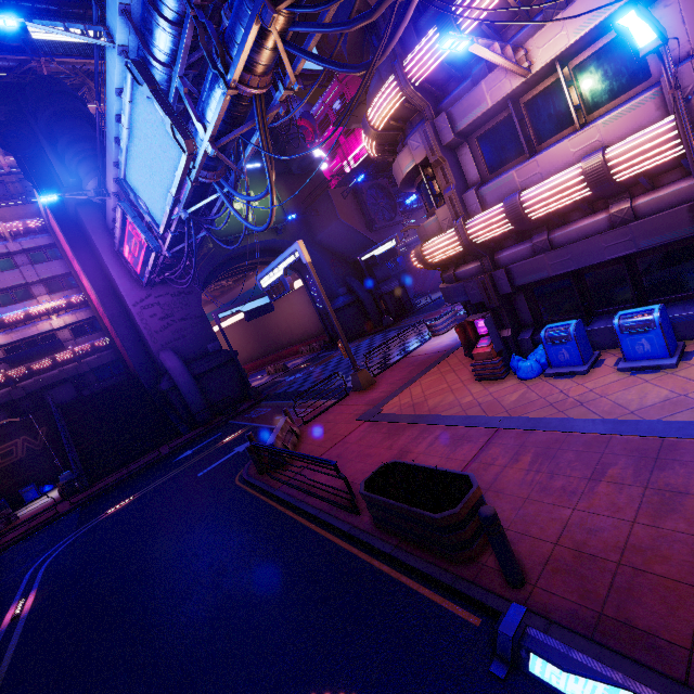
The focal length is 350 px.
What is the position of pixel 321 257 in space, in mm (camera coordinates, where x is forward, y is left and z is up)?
(35094, 2577, 9048)

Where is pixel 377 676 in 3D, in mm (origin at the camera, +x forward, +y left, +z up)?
(4238, -377, -4020)

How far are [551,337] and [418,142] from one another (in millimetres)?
6827

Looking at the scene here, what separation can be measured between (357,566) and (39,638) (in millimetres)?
8406

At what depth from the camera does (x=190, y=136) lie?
11.3 m

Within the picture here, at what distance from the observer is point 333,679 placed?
14.5 feet

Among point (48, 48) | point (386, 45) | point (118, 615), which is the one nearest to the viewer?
point (386, 45)

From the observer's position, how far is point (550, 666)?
349 cm

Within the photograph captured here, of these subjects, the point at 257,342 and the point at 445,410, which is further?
the point at 257,342

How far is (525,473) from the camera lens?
618 cm

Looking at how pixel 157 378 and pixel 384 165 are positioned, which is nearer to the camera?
pixel 157 378

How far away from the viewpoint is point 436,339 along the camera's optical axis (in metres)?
19.0

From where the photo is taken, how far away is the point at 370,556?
6.16 m

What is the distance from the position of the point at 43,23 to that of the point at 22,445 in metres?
28.8

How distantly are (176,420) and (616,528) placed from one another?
27296 millimetres

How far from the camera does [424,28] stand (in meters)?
9.31

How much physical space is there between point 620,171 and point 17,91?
3666 centimetres

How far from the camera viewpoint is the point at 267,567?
711cm

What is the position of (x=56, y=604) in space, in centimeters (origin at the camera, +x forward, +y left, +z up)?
(948, 792, -703)

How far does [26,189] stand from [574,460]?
55.6 meters

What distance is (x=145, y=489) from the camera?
53.9 feet

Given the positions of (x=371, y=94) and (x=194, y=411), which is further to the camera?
(x=194, y=411)

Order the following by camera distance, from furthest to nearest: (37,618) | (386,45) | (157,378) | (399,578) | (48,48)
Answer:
(48,48) > (157,378) > (37,618) > (386,45) > (399,578)
